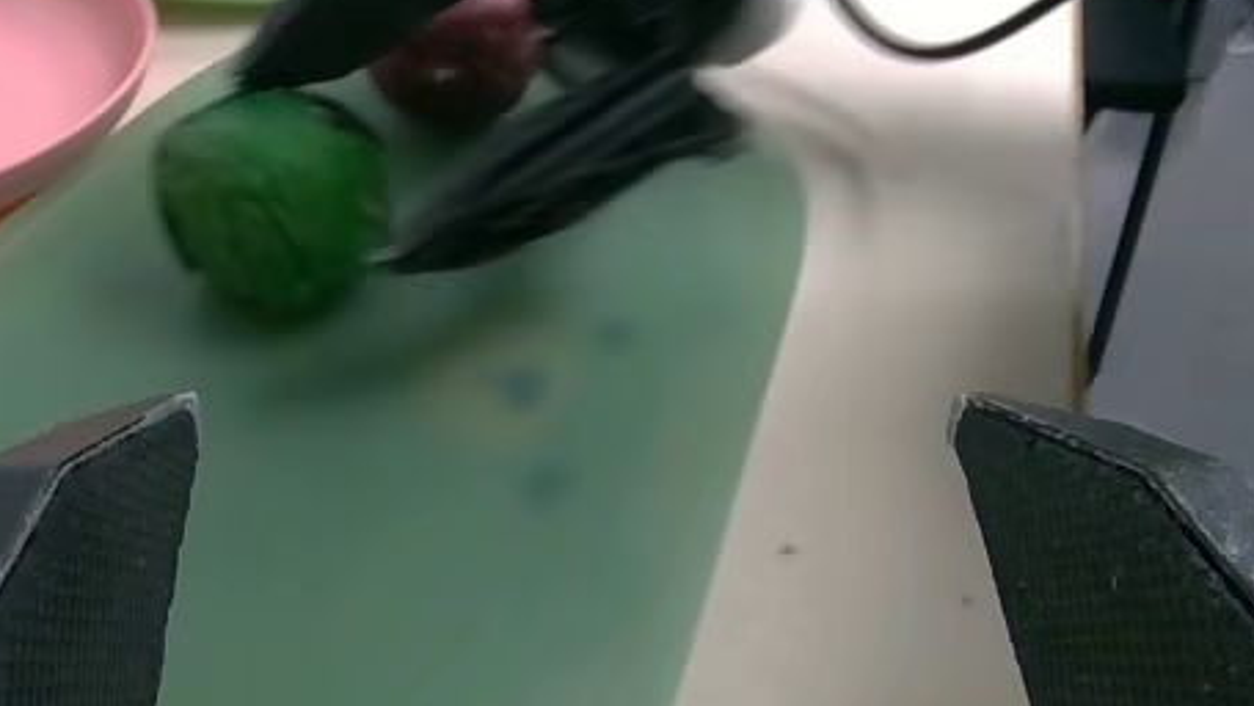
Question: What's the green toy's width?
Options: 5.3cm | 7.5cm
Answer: 5.3cm

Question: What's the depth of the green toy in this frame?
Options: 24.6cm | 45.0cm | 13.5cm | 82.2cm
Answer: 24.6cm

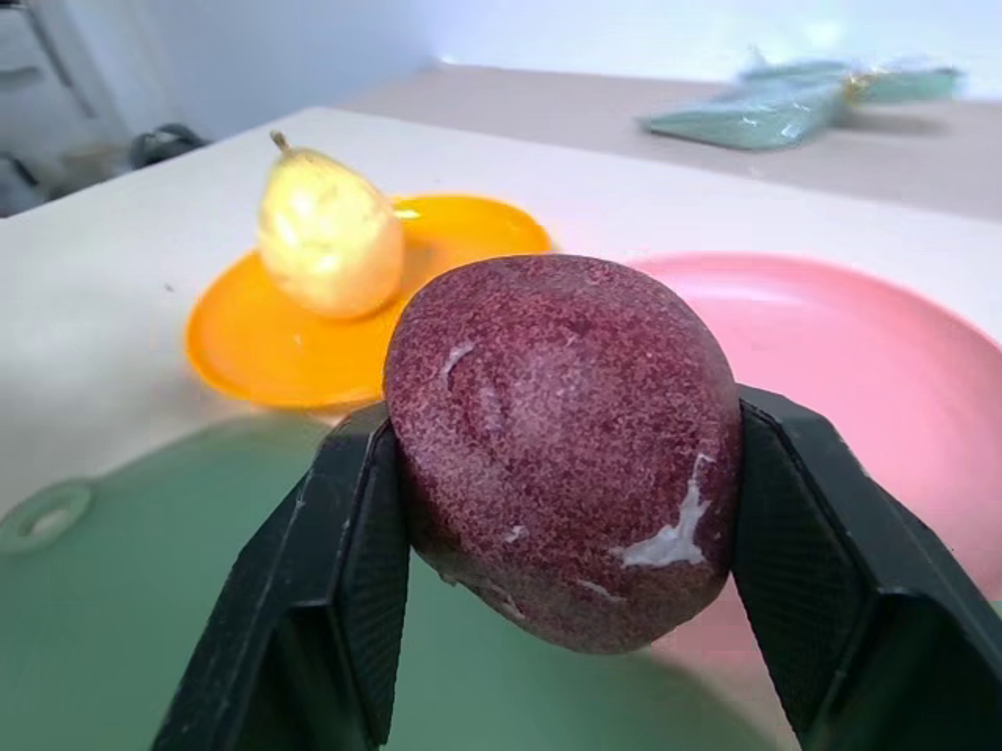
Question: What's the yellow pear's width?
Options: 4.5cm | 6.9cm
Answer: 6.9cm

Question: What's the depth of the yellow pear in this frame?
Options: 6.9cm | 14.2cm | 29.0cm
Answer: 29.0cm

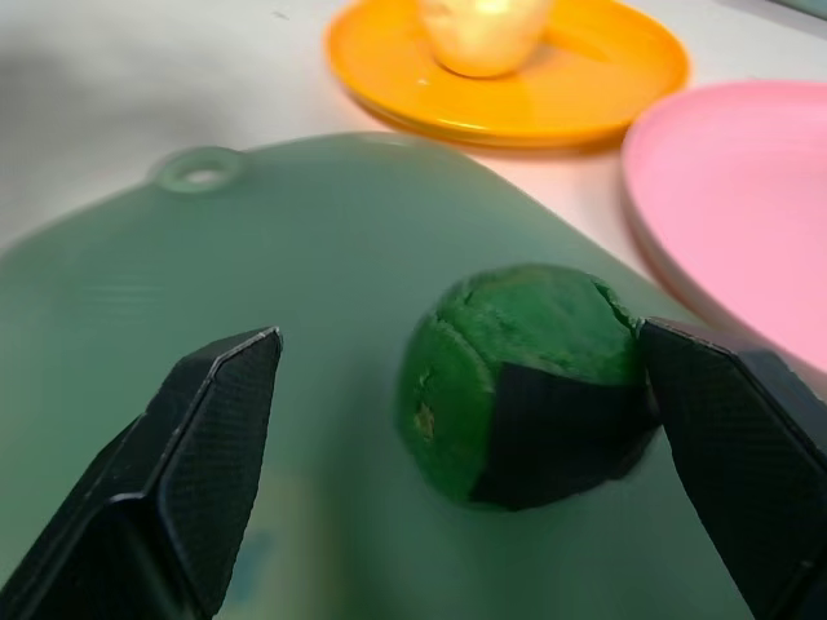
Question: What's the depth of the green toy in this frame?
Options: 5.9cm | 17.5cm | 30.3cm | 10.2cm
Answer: 10.2cm

